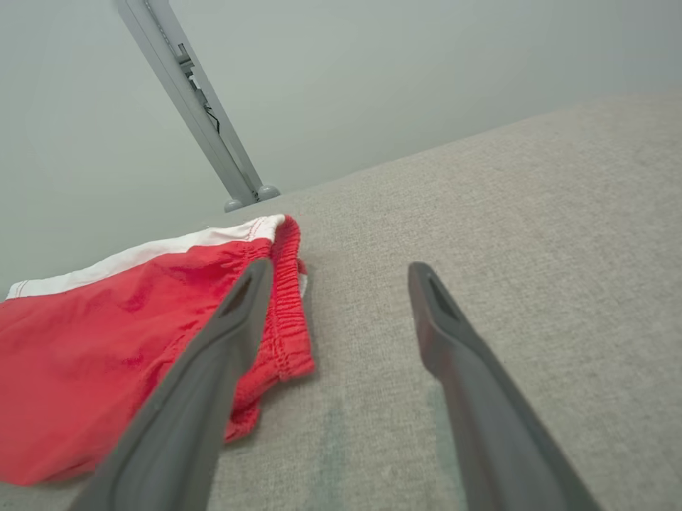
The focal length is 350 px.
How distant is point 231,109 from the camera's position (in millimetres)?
571

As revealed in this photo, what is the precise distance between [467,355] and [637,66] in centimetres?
70.0

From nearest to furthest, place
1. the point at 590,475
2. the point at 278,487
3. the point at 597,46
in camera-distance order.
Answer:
the point at 590,475
the point at 278,487
the point at 597,46

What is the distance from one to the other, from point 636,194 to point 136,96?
0.641 m

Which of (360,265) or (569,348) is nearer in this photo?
(569,348)

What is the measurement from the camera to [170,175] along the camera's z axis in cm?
62.6

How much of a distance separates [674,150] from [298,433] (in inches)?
11.33

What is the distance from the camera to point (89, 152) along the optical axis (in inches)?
23.28

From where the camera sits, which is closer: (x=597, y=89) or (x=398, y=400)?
(x=398, y=400)

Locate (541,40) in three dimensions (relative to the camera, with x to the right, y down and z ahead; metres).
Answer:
(0.300, -0.323, 0.501)

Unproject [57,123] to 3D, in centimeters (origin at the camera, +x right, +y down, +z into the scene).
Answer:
(-46.7, -21.9, 55.7)

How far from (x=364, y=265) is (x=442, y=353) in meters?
0.142

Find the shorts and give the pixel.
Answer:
(69, 370)

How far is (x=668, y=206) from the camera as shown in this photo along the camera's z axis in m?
0.183

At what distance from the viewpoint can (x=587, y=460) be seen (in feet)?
0.378

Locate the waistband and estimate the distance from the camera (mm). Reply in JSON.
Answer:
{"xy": [285, 298], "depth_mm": 191}

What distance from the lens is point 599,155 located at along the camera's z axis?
0.236m

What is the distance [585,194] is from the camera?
208 mm

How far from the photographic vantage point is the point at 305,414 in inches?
6.22
